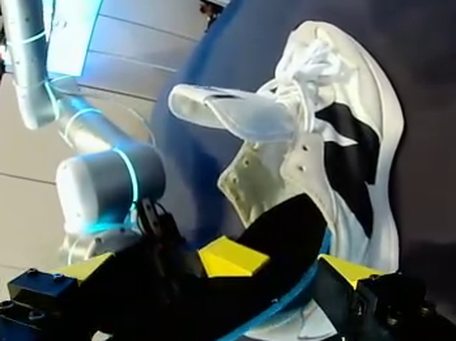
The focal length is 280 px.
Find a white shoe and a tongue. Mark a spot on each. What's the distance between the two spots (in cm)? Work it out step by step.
White shoe: at (322, 126), depth ≈ 17.8 cm
Tongue: at (252, 116), depth ≈ 15.4 cm
Gap across the image ≈ 5.1 cm
Depth gap = 17.8 - 15.4 = 2.4 cm
Total distance = √(gap across the image² + depth gap²) = √(5.1² + 2.4²) = 5.6 cm
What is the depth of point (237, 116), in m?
0.146
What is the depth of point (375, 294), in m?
0.065
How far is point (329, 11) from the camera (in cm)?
28.4
